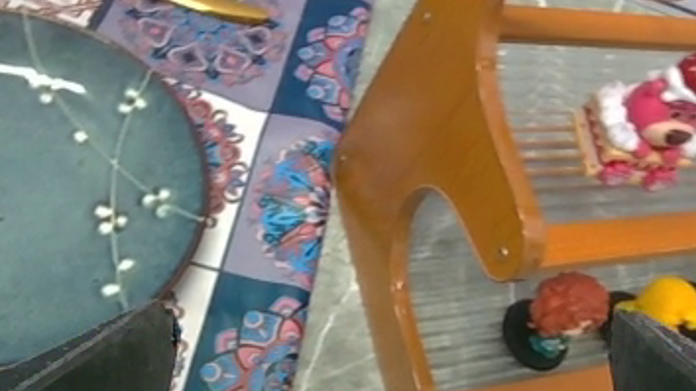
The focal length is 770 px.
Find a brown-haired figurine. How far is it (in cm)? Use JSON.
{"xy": [567, 307], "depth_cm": 43.5}
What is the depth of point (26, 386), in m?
0.099
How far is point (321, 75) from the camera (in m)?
0.523
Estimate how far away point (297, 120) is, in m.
0.501
